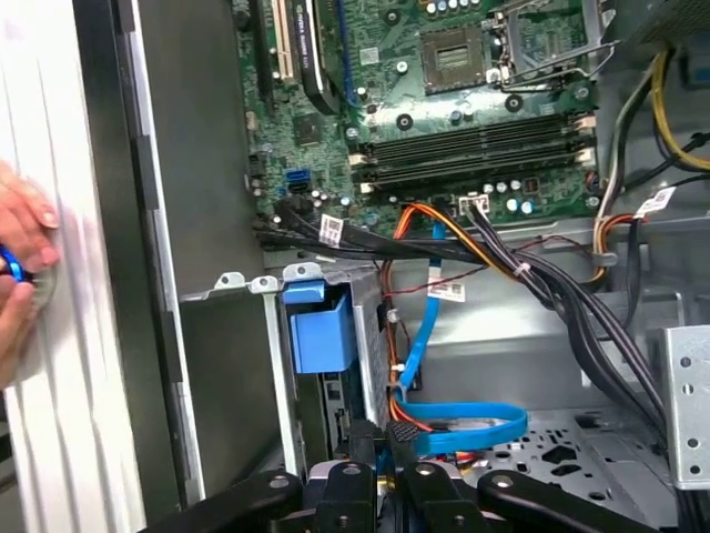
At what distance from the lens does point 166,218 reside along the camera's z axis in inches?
7.47

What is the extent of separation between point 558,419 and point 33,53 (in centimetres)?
54.0

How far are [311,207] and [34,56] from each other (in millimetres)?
306

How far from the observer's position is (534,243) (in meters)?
0.289

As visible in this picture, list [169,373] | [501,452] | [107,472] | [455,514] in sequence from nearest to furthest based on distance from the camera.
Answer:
[455,514] → [169,373] → [501,452] → [107,472]

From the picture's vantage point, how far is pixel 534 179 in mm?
296

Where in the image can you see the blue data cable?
(472,440)

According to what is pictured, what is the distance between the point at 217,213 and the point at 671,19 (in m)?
0.272

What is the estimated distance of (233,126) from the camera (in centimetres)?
31.5

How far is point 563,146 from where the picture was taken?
0.288 metres

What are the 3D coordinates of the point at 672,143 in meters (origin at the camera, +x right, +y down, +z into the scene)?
(0.189, -0.075, 0.256)

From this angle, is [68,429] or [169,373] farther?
[68,429]

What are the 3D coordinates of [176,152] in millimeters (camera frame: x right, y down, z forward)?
(-91, -62, 228)

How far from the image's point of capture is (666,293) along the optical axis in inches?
8.69

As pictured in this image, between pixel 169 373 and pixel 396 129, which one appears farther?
pixel 396 129

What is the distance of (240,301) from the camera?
1.002 ft

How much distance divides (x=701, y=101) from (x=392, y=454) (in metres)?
0.314

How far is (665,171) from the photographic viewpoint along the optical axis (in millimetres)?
292
